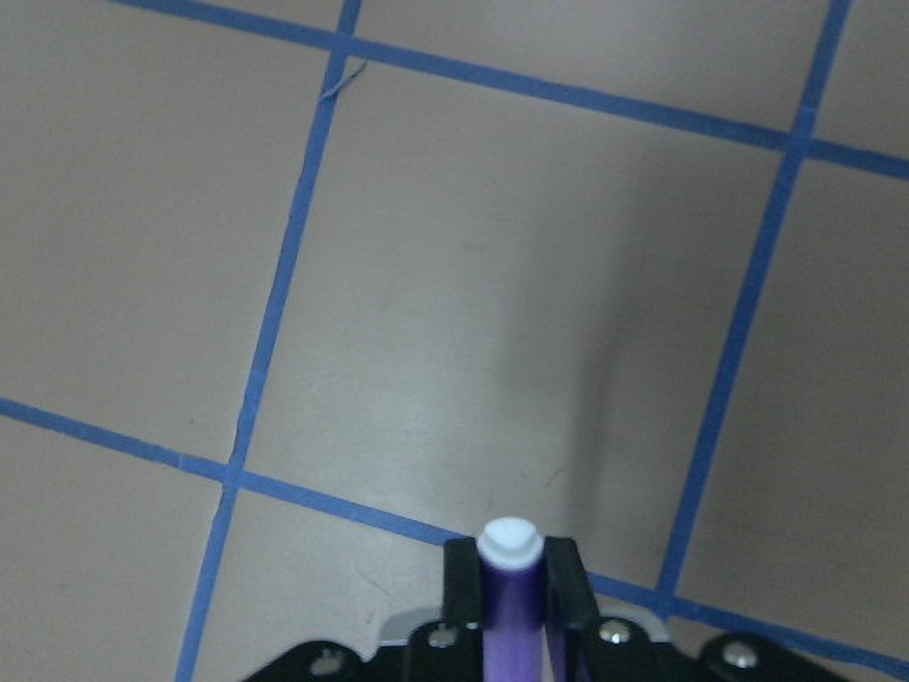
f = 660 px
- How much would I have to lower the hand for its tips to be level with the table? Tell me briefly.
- The drop is 7.5 inches.
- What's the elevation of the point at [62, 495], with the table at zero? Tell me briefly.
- Its height is 0.0 inches.
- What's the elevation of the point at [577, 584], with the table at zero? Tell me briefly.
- Its height is 8.5 inches.
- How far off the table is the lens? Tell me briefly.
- It's 13.7 inches up.
